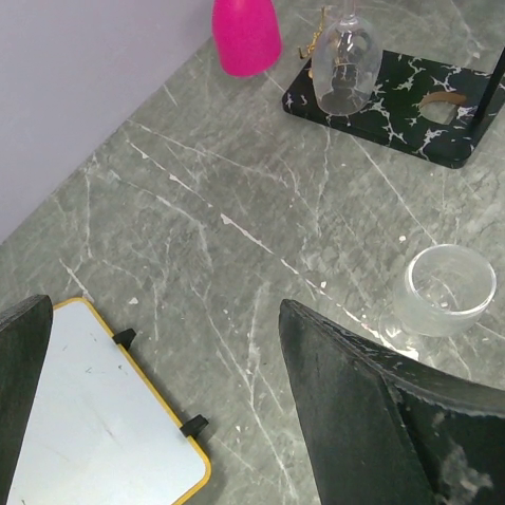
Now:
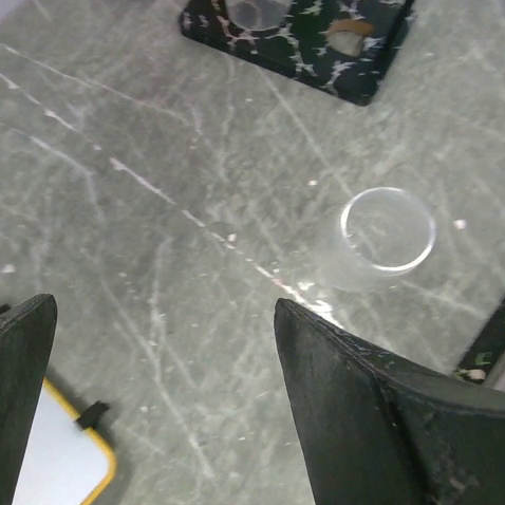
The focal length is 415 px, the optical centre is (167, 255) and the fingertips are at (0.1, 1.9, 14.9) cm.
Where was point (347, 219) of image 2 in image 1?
[414, 270]
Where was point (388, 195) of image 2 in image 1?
[451, 250]
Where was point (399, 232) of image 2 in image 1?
[470, 283]
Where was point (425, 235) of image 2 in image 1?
[489, 284]
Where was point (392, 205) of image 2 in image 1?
[458, 259]
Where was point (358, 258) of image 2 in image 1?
[426, 303]
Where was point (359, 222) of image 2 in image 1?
[436, 274]
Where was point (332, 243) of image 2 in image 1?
[403, 291]
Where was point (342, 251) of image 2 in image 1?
[411, 298]
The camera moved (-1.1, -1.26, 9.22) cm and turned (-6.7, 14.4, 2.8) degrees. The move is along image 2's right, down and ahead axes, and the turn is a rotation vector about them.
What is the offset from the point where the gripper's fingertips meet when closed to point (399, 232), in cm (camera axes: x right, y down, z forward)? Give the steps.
Same point in image 1: (470, 283)
Lens distortion: small
Corrected for the turn = (470, 283) rotated by (6.7, -14.4, -2.8) degrees = (332, 223)
Parallax in x = 332 - 399 = -67 px
Pixels from centre = 332 - 167 = 165 px
Depth = (focal length × move right - pixels from centre × move ahead) / parallax = (415 × (-1.1) - 165 × 9.22) / (-67) = (-456.5 - 1521.3) / (-67) = -1977.8 / (-67) = 29.5 cm
Right of the camera ≈ 16.6 cm
Down from the camera ≈ -1.6 cm
From the fingertips = (right, down, depth) - fingertips = (16.6, -1.6, 29.5) - (0.1, 1.9, 14.9) = (16.5, -3.5, 14.6) cm
Between the fingers? no
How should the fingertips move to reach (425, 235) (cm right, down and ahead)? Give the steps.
Same point in image 1: (489, 284)
Lens distortion: small
Corrected for the turn = (489, 284) rotated by (6.7, -14.4, -2.8) degrees = (347, 223)
Parallax in x = 347 - 425 = -78 px
Pixels from centre = 347 - 167 = 180 px
Depth = (focal length × move right - pixels from centre × move ahead) / parallax = (415 × (-1.1) - 180 × 9.22) / (-78) = (-456.5 - 1659.6) / (-78) = -2116.1 / (-78) = 27.1 cm
Right of the camera ≈ 17.0 cm
Down from the camera ≈ -1.3 cm
From the fingertips = (right, down, depth) - fingertips = (17.0, -1.3, 27.1) - (0.1, 1.9, 14.9) = (16.9, -3.2, 12.2) cm
Between the fingers? no
